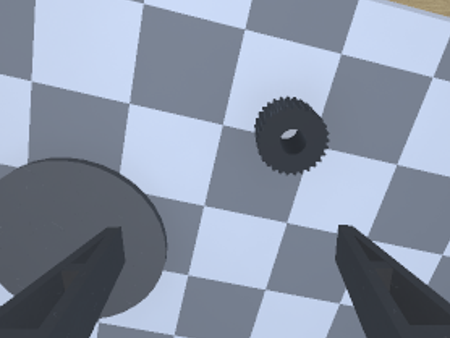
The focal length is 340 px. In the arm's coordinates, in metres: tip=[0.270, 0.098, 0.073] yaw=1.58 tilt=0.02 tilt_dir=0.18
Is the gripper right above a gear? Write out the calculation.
Gear: pixel (295, 144)
Going straight down, the gripper lands at: (233, 159)
Error right in the image ≈ 0.026 m
Error up in the image ≈ 0.011 m
Image right, in the arm's axes = (cos(yaw), sin(yaw)) = (cos(1.58), sin(1.58)) = (-0.009, 1.000)
Image up, in the arm's axes = (-sin(yaw), cos(yaw)) = (-1.000, -0.009)
Move = error right * image right + error up * image up = 0.026 * (-0.009, 1.000) + 0.011 * (-1.000, -0.009) = (-0.011, 0.026) m
New position = tip + move = (0.270, 0.098) + (-0.011, 0.026) = (0.259, 0.124) m
Length of the move = sqrt((-0.011)^2 + 0.026^2) = 0.028 m
Lined up (within 0.02 m)? 0.028 >= 0.02, so no
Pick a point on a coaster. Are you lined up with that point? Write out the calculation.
Coaster: pixel (63, 219)
Going straight down, the gripper lands at: (233, 159)
Error right in the image ≈ -0.080 m
Error up in the image ≈ -0.027 m
Image right, in the arm's axes = (cos(yaw), sin(yaw)) = (cos(1.58), sin(1.58)) = (-0.009, 1.000)
Image up, in the arm's axes = (-sin(yaw), cos(yaw)) = (-1.000, -0.009)
Move = error right * image right + error up * image up = -0.080 * (-0.009, 1.000) + (-0.027) * (-1.000, -0.009) = (0.028, -0.080) m
New position = tip + move = (0.270, 0.098) + (0.028, -0.080) = (0.298, 0.018) m
Length of the move = sqrt(0.028^2 + (-0.080)^2) = 0.085 m
Lined up (within 0.02 m)? 0.085 >= 0.02, so no
